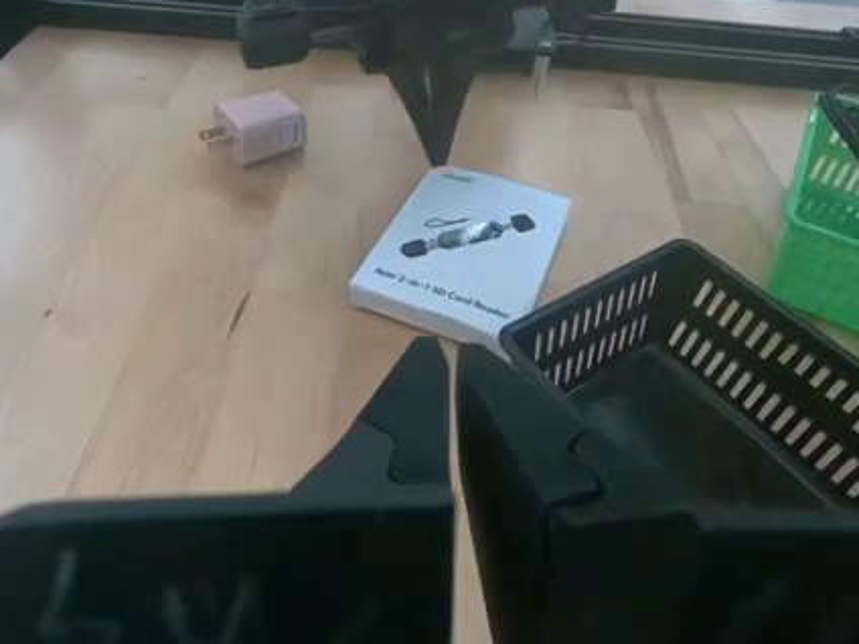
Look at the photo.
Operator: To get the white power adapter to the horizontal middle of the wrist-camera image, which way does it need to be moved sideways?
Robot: right
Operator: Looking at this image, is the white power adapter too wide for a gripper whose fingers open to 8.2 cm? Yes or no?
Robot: no
